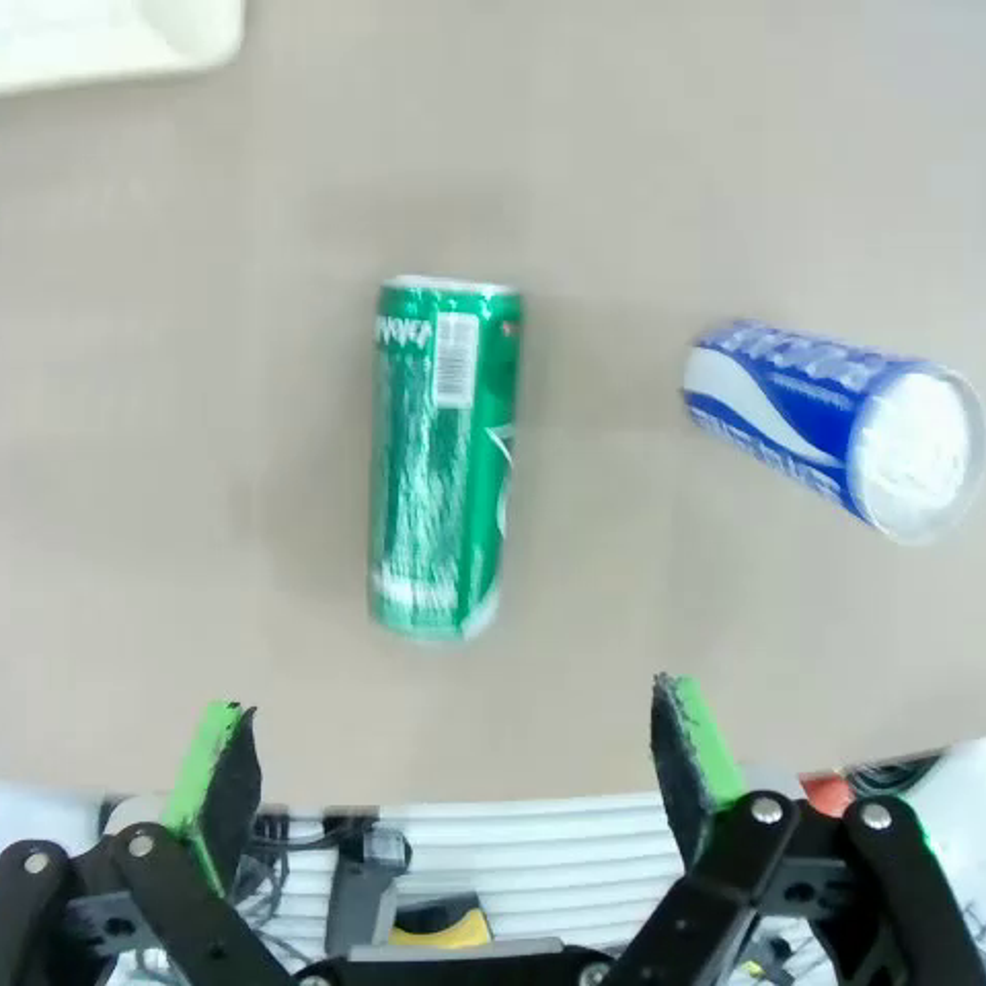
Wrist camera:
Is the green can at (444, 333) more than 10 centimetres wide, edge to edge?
no
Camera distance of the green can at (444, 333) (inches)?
Somewhere near 9.2 inches.
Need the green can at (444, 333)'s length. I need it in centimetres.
Roughly 12.9 centimetres at its longest.
